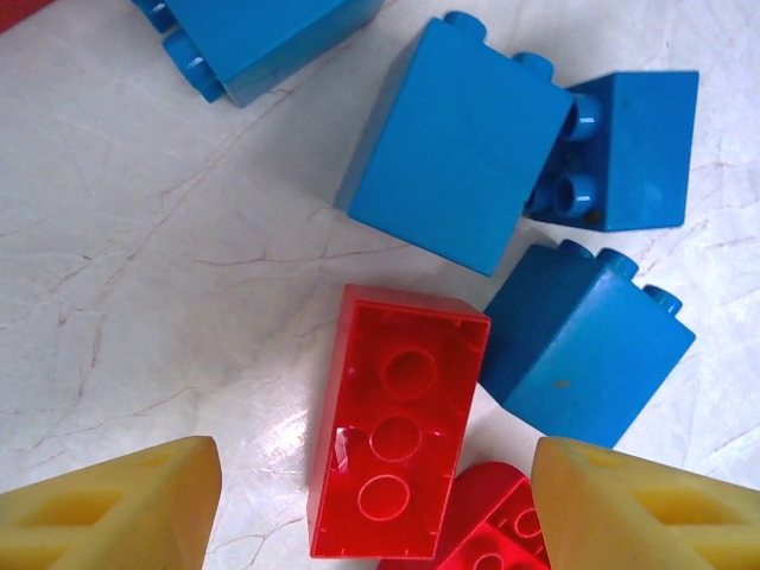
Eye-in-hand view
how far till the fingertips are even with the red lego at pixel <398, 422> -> About 17 mm along the axis.
